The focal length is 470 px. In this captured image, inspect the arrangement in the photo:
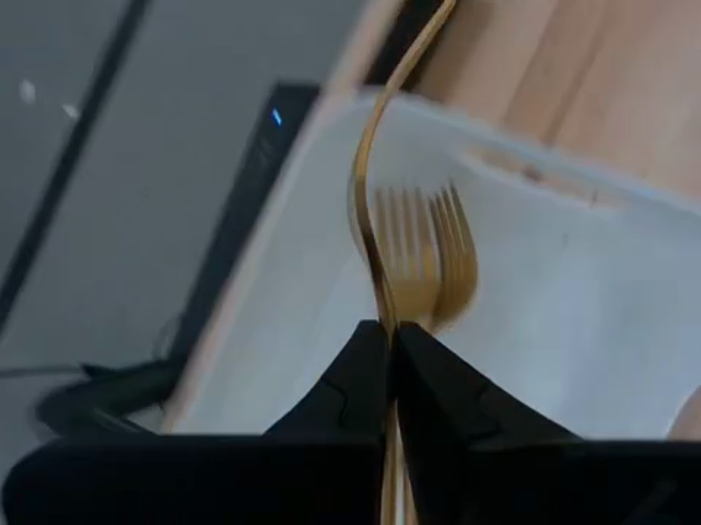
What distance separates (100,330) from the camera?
119.0cm

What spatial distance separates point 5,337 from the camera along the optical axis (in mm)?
1264

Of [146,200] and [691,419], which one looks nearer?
[691,419]

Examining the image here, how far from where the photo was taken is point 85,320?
1.205 metres

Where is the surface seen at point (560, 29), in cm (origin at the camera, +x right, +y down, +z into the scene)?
(9.2, -10.3, 20.7)

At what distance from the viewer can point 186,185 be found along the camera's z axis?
1.145 metres

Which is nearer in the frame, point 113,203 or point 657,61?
point 657,61

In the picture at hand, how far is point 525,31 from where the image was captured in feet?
0.691

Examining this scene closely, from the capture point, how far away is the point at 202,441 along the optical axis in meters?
0.036

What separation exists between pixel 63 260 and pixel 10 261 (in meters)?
0.177

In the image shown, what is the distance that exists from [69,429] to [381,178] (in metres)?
0.187

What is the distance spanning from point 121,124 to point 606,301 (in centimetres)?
127.3

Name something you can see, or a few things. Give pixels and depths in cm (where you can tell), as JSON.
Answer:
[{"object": "thin gold fork", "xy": [397, 255]}, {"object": "white plastic bin", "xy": [643, 315], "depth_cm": 19.3}]

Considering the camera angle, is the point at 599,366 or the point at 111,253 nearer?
the point at 599,366

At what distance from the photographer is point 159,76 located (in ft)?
3.857

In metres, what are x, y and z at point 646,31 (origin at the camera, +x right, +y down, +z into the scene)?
(0.125, -0.098, 0.198)

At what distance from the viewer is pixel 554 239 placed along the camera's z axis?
0.664ft

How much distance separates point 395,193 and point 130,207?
1.135 m
